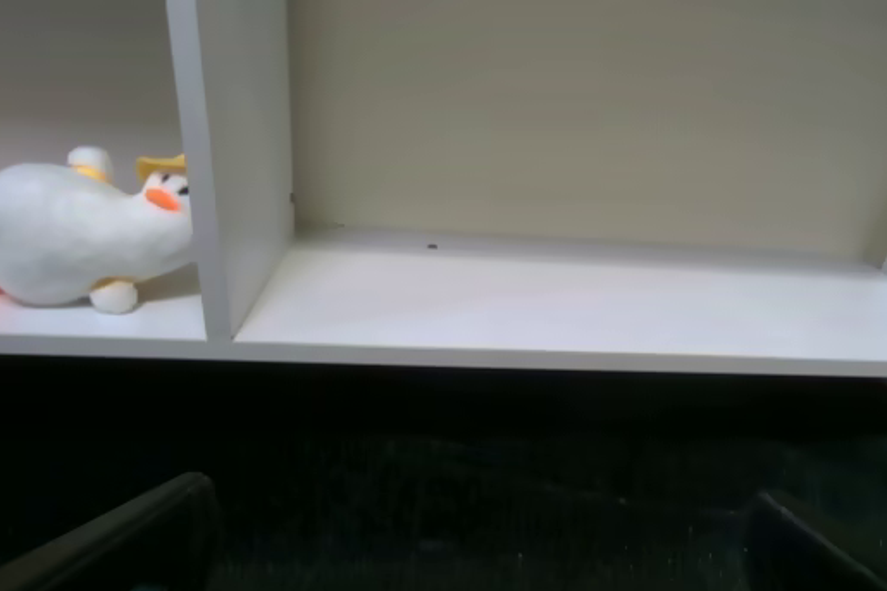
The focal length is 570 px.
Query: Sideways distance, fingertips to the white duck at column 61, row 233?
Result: left: 0.222 meters
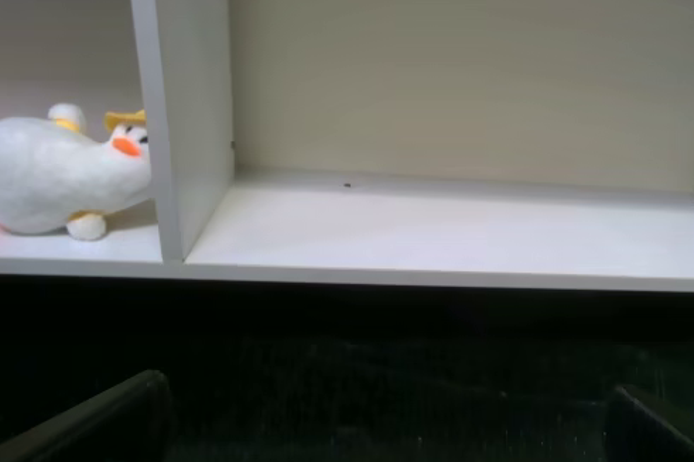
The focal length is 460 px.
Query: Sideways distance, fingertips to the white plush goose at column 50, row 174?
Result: left: 0.218 meters
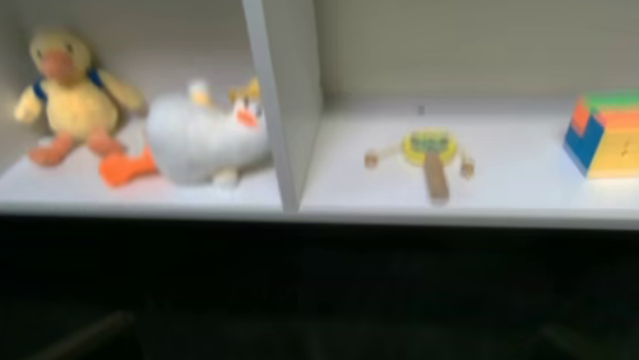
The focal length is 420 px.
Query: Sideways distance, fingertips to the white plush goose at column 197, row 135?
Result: left: 0.123 meters
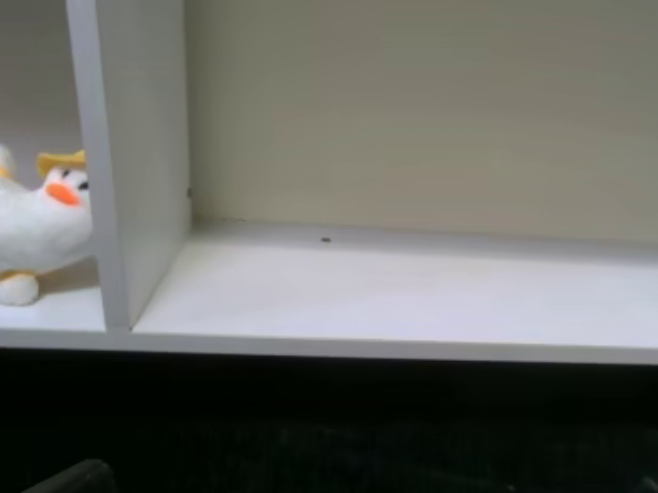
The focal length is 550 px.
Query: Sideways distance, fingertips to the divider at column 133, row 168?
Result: left: 0.143 meters
